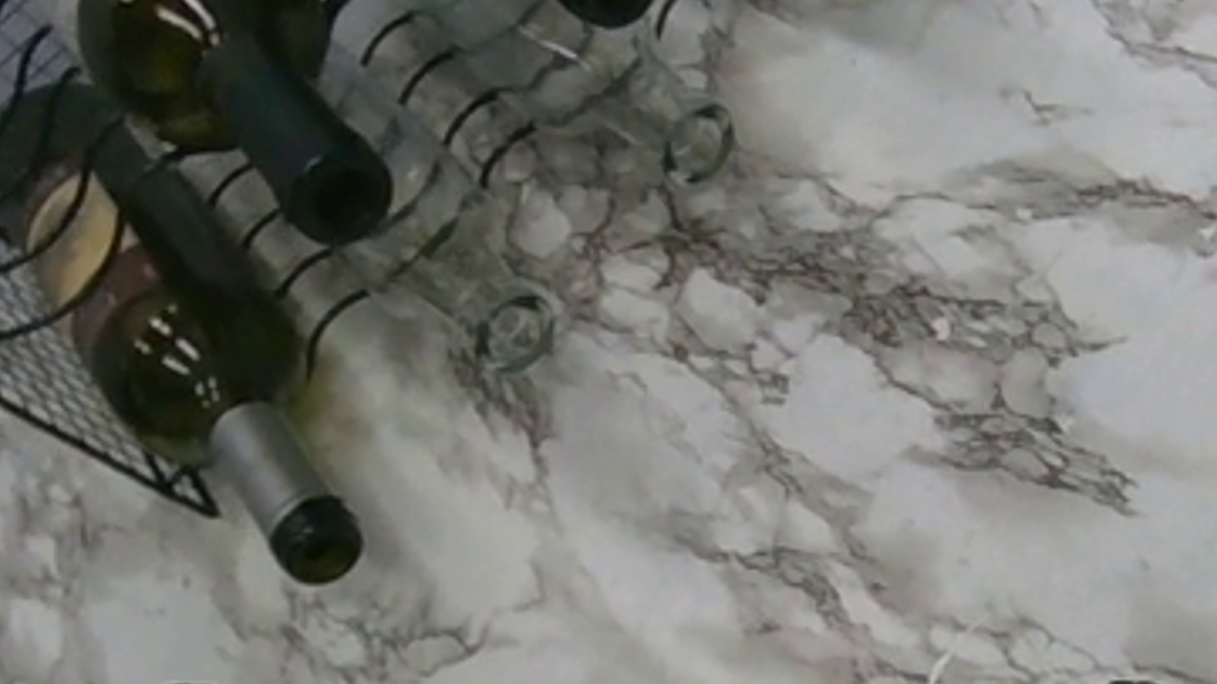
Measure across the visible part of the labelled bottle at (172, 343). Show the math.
Real size ≈ 6.6 cm
Endpoints: (107, 392), (255, 281)
Apparent size = sqrt((255 - 107)^2 + (392 - 281)^2) = 185 px
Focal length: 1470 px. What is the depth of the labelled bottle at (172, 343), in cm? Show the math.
Distance from the camera = focal length * real size / apparent size = 1470 * 6.6 / 185 = 52.4 cm
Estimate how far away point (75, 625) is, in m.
0.579
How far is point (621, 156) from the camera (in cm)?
56.2
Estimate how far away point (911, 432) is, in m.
0.461
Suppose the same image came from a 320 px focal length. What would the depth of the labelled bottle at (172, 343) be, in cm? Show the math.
Distance from the camera = focal length * real size / apparent size = 320 * 6.6 / 185 = 11.4 cm
